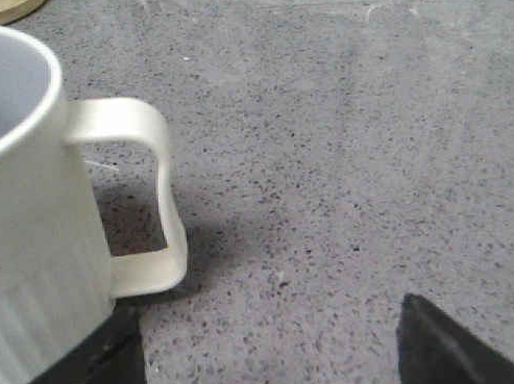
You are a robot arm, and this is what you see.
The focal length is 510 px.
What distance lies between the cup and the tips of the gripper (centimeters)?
approx. 7.1 centimetres
